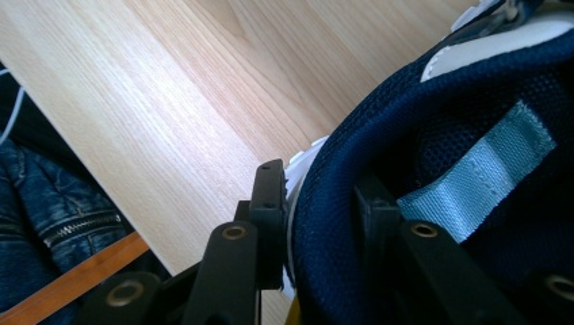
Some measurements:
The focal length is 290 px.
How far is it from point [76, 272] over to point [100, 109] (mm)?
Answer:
Around 119 millimeters
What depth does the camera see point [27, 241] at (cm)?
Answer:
Around 19.9 centimeters
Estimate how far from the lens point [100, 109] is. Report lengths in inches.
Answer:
Around 6.9 inches
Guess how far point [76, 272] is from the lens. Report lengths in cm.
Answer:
Around 20.5 centimeters
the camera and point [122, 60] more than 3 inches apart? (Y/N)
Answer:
Y
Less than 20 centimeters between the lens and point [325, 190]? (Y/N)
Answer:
Y
